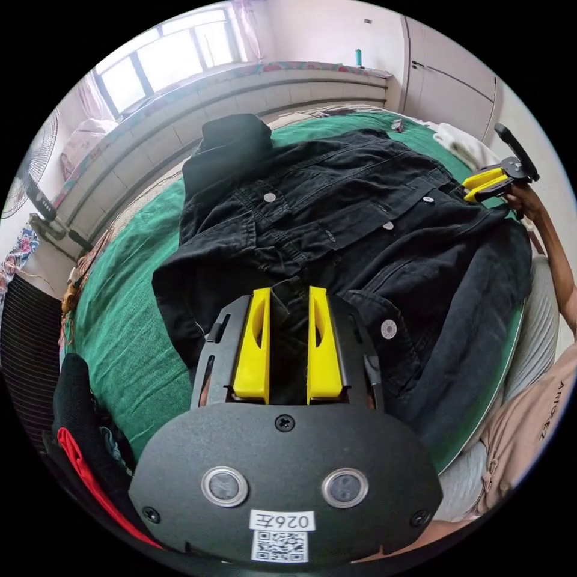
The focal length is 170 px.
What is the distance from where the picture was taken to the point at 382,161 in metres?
0.239

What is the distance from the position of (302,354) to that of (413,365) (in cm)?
11.6

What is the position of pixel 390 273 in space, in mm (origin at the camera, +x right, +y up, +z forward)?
(109, 22, 165)

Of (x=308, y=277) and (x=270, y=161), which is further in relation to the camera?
(x=270, y=161)

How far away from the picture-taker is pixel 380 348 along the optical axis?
0.143 metres

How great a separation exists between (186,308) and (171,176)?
51.3 cm

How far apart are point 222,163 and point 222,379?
14.21 inches

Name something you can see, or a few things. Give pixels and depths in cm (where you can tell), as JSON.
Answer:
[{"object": "black jacket", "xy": [360, 228], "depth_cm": 20.1}, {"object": "green bed cover", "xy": [120, 337]}]

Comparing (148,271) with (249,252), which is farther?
(148,271)

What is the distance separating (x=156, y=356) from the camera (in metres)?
0.183

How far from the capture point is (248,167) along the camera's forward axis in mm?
264

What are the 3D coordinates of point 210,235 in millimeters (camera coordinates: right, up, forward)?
(-108, 79, 206)

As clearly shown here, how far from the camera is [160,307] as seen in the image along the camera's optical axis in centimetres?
17.0

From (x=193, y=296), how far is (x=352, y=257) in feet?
0.633

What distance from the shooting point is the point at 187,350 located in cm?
16.4

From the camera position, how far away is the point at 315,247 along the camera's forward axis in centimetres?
19.7

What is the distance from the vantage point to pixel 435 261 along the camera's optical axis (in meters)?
0.172
